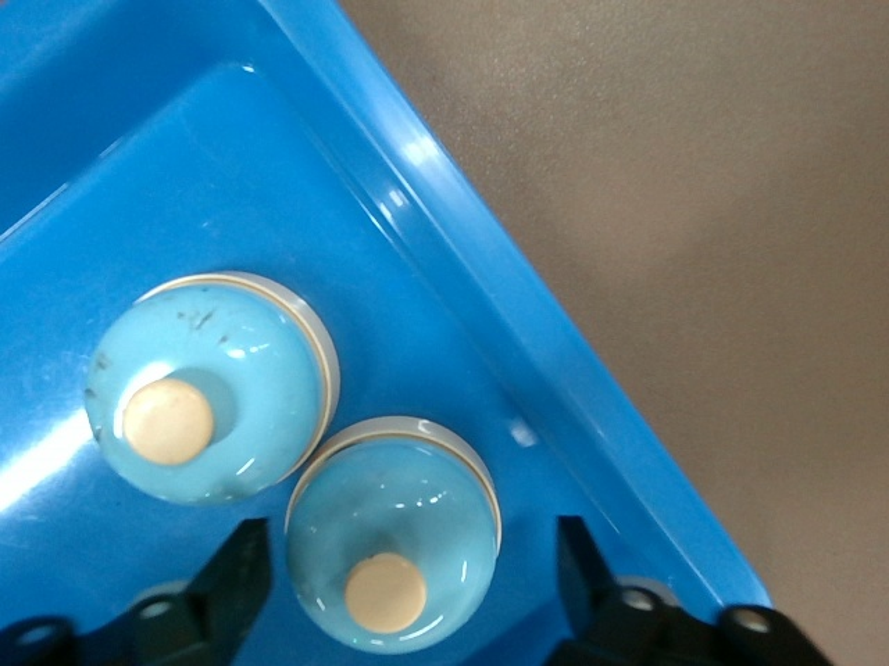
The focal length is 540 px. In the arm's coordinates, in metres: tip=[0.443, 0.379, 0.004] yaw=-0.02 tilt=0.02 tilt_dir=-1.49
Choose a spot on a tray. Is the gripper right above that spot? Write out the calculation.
Tray: pixel (472, 207)
Going straight down, the gripper lands at: (412, 530)
Error right in the picture ≈ 0.018 m
Error up in the picture ≈ 0.094 m
Picture right, in the arm's axes = (cos(yaw), sin(yaw)) = (cos(-0.02), sin(-0.02)) = (1.000, -0.020)
Picture up, in the arm's axes = (-sin(yaw), cos(yaw)) = (0.020, 1.000)
Move = error right × picture right + error up × picture up = 0.018 × (1.000, -0.020) + 0.094 × (0.020, 1.000) = (0.020, 0.094) m
Target = tip + move = (0.443, 0.379) + (0.020, 0.094) = (0.463, 0.473) m
Length of the move = √(0.020² + 0.094²) = 0.096 m
Lined up (within 0.02 m)? 0.096 ≥ 0.02, so no
